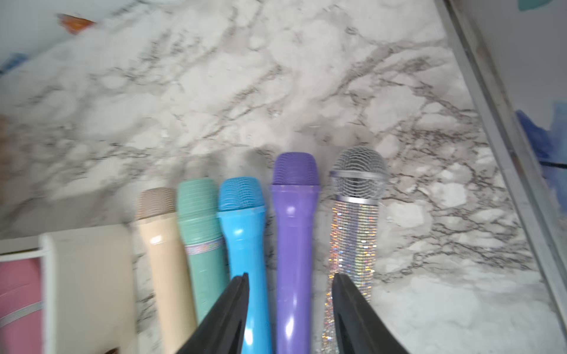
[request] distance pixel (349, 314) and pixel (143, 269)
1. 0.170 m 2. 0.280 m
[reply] 2
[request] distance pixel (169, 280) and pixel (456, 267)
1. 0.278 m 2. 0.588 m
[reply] 1
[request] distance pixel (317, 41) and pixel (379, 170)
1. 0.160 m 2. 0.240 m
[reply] 1
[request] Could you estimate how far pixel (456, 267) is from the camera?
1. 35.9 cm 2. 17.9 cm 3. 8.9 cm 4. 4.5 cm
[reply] 2
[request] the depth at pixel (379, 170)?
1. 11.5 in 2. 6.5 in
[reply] 2
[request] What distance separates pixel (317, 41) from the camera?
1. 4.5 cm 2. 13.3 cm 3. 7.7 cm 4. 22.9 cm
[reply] 4
